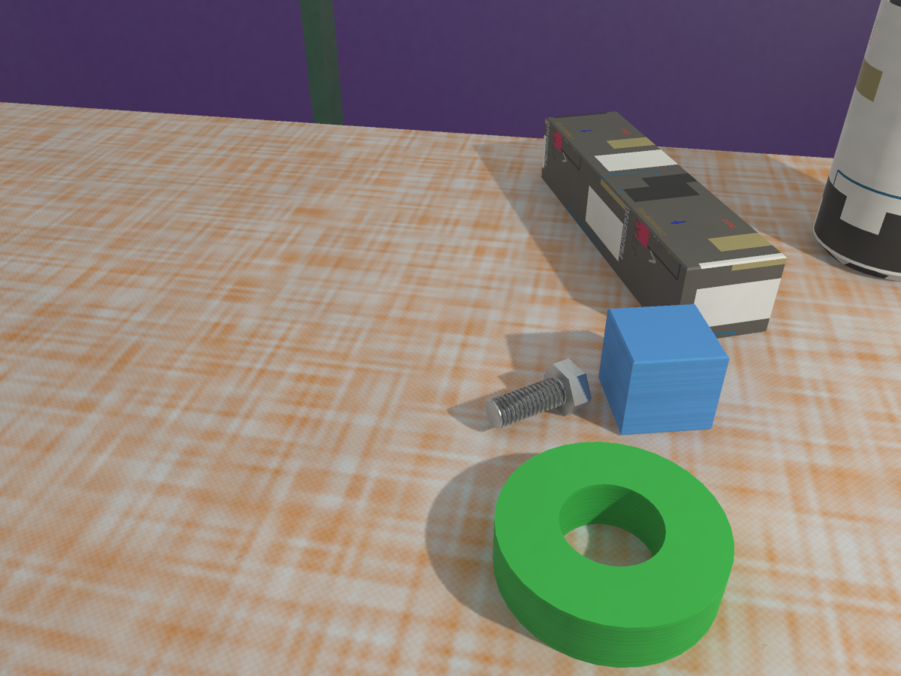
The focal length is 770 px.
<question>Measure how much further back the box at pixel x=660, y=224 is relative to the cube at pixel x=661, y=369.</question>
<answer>About 0.073 m further away.</answer>
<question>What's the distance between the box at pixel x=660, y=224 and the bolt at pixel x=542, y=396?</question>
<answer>0.110 m</answer>
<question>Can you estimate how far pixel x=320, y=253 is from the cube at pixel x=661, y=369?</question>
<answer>About 0.205 m.</answer>
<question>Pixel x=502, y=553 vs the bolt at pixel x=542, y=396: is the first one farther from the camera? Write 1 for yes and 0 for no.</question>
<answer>0</answer>
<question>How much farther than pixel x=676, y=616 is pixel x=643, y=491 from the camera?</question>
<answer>About 0.036 m further away.</answer>
